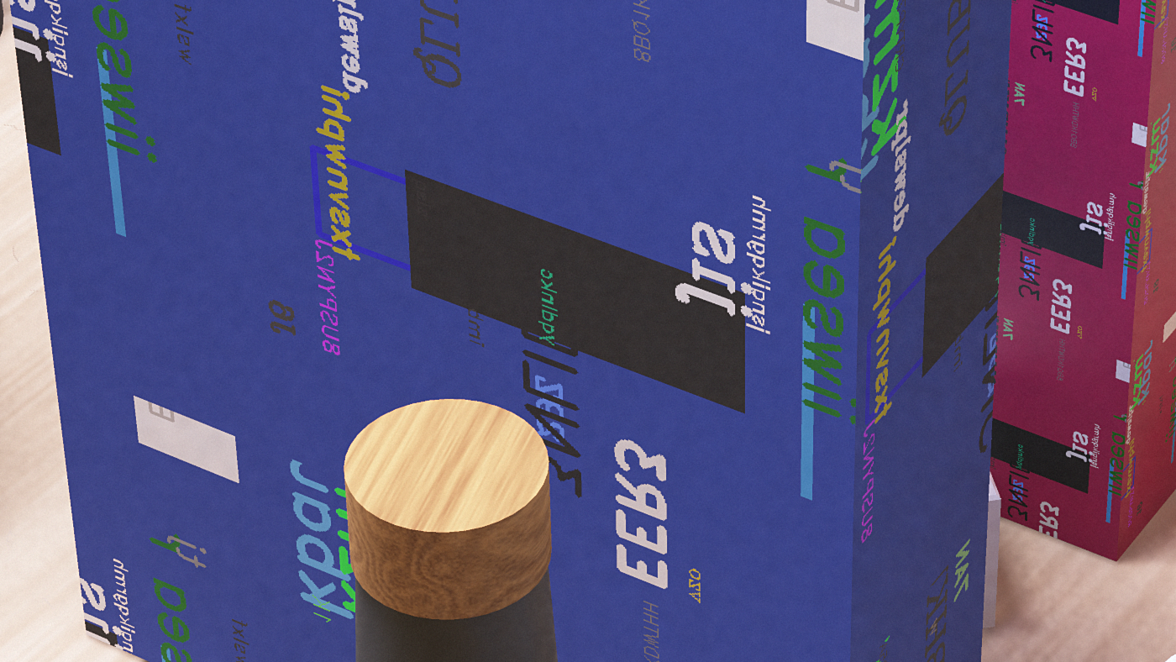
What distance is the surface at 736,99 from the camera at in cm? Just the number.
78.3
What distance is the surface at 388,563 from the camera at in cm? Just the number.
66.0
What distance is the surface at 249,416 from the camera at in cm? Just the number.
90.5
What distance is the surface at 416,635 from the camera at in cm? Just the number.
66.8
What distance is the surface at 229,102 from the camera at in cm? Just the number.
85.6
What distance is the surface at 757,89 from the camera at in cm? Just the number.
77.9
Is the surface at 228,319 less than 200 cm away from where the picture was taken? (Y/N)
Y
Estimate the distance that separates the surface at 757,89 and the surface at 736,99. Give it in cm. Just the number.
0.6
